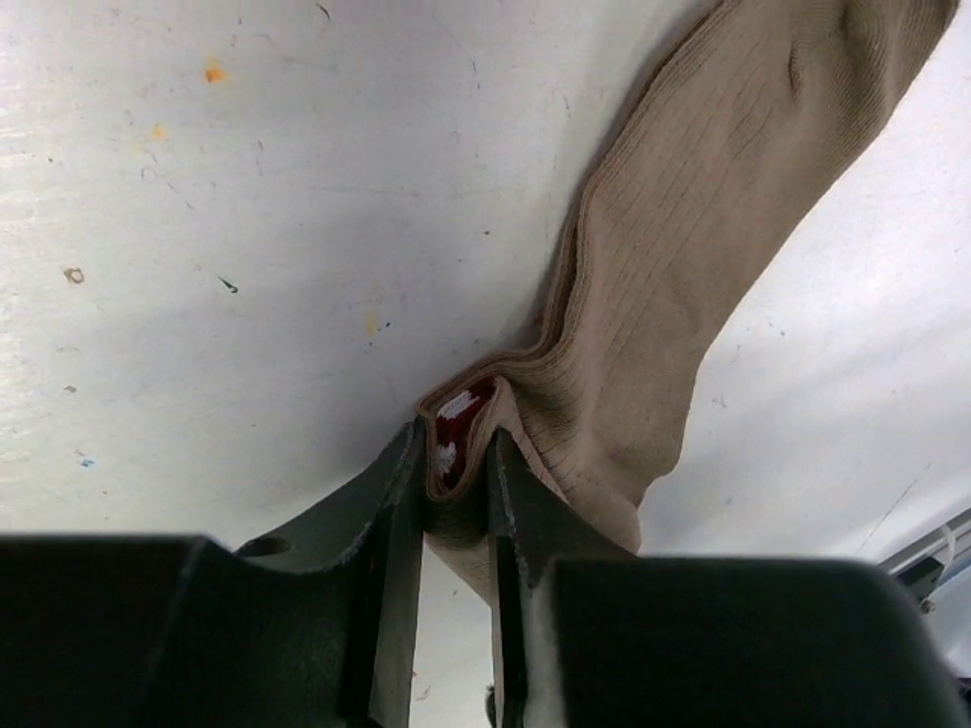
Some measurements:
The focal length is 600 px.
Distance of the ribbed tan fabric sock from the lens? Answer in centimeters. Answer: 16 cm
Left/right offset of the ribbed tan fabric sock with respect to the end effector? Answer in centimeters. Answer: Right 8 cm
